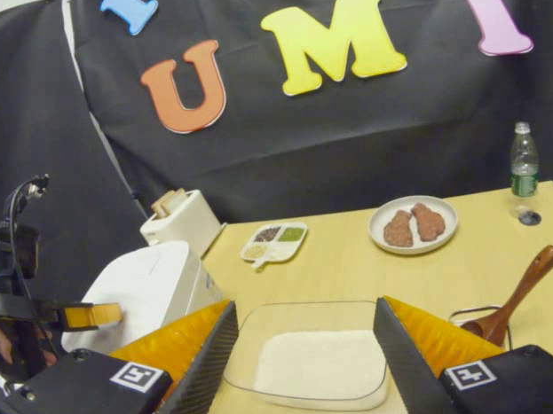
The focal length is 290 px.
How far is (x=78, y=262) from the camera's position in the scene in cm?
95.9

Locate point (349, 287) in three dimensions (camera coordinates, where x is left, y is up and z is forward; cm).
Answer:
(-13.6, -17.7, 51.3)

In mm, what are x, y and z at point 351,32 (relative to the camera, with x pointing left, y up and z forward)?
(-194, 544, 625)

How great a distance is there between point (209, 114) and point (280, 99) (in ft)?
0.756

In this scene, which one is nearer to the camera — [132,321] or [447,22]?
[132,321]

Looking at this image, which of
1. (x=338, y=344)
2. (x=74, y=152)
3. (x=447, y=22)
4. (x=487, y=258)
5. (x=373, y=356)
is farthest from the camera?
(x=74, y=152)

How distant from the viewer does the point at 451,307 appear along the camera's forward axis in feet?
1.214

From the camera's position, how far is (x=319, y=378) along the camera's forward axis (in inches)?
13.03

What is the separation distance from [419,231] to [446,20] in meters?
0.646

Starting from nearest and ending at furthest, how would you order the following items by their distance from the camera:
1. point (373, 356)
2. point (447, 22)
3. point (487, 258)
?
point (373, 356) → point (487, 258) → point (447, 22)

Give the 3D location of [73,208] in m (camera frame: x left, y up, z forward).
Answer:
(0.800, -0.020, 0.908)

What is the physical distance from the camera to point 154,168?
92.0 cm

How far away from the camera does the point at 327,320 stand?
0.449 metres

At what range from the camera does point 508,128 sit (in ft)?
1.859

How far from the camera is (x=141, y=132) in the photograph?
0.865m

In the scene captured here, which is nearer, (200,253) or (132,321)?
(132,321)

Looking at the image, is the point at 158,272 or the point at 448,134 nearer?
the point at 158,272

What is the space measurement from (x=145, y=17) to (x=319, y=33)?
0.600m

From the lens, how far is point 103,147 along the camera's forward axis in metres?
0.855

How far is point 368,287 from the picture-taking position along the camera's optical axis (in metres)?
0.493

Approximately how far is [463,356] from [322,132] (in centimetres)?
77.4

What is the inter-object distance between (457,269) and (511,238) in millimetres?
151

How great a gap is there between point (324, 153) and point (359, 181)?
13.9 cm
